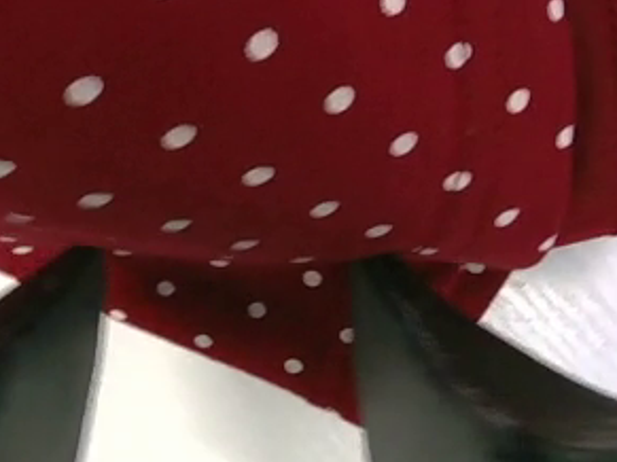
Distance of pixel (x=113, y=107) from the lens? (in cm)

8.2

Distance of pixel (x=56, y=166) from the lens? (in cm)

8.4

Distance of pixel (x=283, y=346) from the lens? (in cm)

15.2

